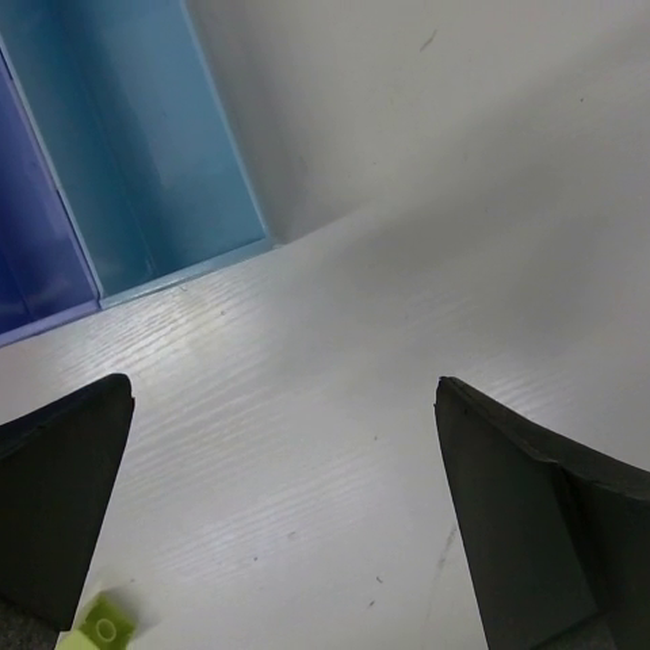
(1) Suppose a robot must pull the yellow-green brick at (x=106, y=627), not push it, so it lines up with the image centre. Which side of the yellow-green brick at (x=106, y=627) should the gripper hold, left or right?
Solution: right
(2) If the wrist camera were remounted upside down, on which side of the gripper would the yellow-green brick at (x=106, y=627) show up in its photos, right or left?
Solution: right
